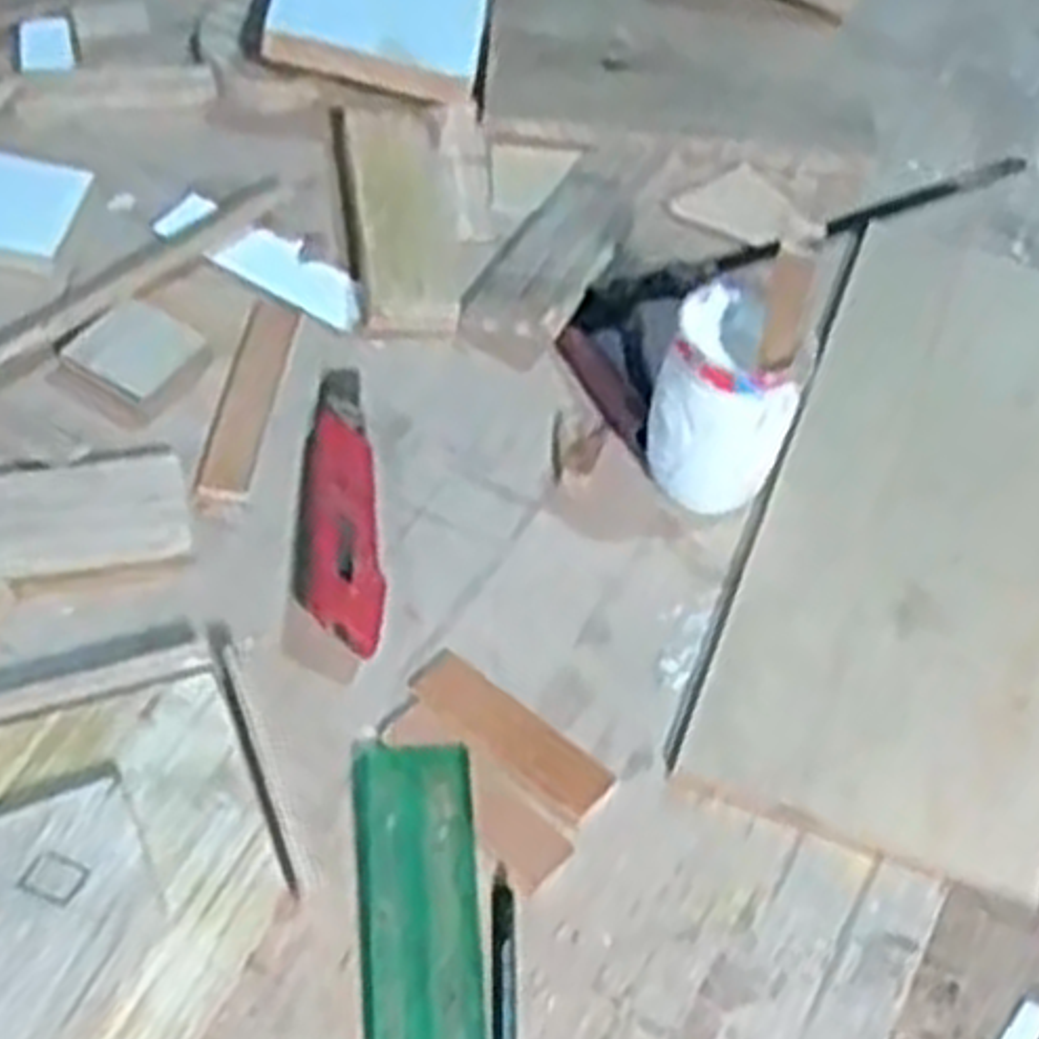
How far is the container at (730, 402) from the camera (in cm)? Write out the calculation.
Opposite edges: (762, 287), (683, 511)
True span parallel to the image plane ~ 10.6 cm
Span in pixels = sqrt((762 - 683)**2 + (511 - 287)**2) = 238 px
Focal length ~ 1570 px
Depth = focal length * true span / span in pixels = 1570 * 10.6 / 238 = 69.9 cm
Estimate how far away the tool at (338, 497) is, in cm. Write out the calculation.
Opposite edges: (346, 369), (346, 651)
True span parallel to the image plane ~ 12.7 cm
Span in pixels = 651 - 369 = 282 px
Depth = focal length * true span / span in pixels = 1570 * 12.7 / 282 = 70.7 cm
